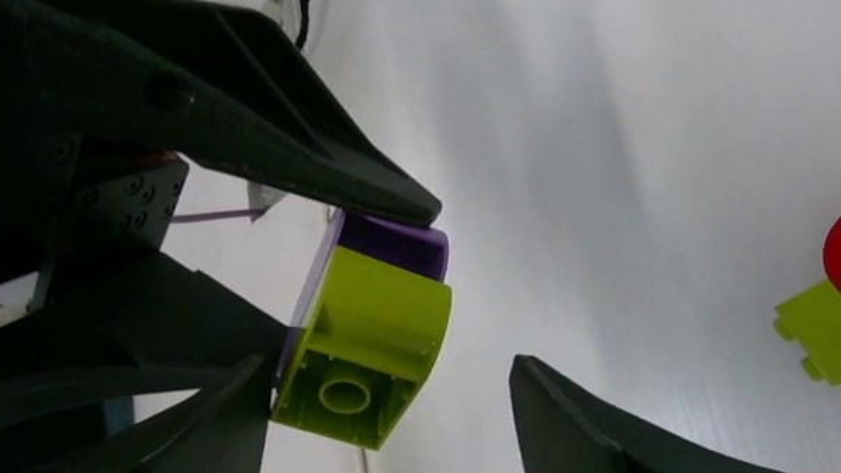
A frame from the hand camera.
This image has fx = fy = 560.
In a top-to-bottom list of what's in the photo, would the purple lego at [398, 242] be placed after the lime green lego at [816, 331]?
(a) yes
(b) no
b
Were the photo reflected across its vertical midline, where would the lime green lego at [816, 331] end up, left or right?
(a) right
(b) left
b
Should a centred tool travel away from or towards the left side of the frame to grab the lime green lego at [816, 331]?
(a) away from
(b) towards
a
